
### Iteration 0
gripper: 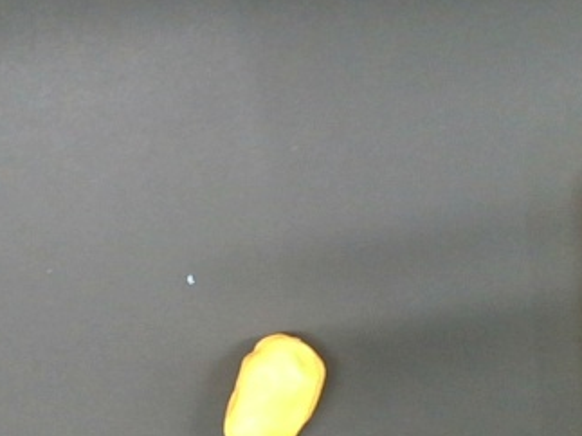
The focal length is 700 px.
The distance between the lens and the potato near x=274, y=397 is 486 millimeters.
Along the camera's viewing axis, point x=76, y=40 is 489 millimeters out.
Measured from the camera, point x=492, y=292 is 538 millimeters away.
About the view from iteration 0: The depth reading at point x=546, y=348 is 546 millimeters.

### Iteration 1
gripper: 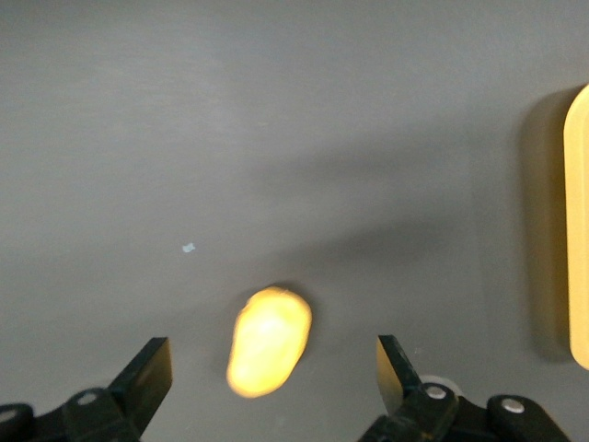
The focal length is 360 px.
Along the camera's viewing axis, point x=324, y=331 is 335 millimeters out.

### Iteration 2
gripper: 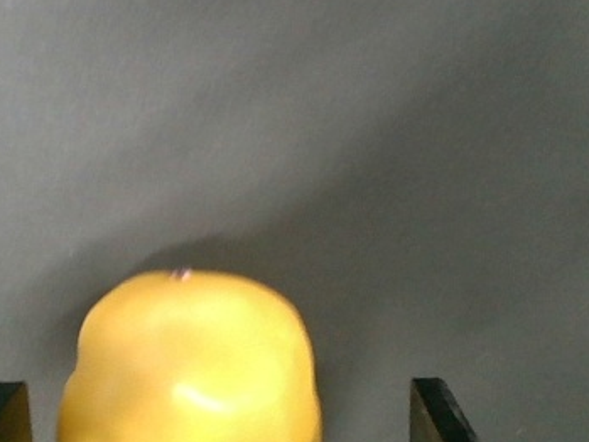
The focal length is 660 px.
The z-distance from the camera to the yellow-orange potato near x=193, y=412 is 140 millimeters.
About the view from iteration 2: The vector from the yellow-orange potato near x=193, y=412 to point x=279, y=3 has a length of 93 millimeters.

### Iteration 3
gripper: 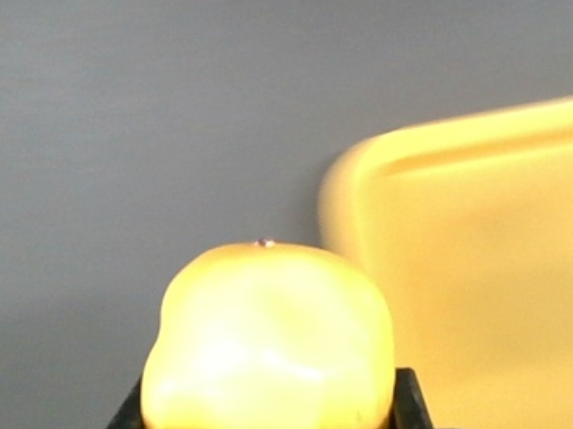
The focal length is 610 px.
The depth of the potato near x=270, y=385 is 129 millimeters.
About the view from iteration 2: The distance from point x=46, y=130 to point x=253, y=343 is 70 millimeters.
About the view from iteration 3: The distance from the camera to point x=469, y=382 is 342 millimeters.
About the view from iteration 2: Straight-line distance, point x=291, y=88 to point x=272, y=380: 68 millimeters.
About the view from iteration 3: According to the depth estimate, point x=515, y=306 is 336 millimeters from the camera.
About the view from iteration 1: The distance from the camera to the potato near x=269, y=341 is 287 millimeters.
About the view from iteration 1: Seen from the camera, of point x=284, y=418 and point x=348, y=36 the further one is point x=284, y=418.
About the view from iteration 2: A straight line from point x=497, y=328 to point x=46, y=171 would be 129 millimeters long.
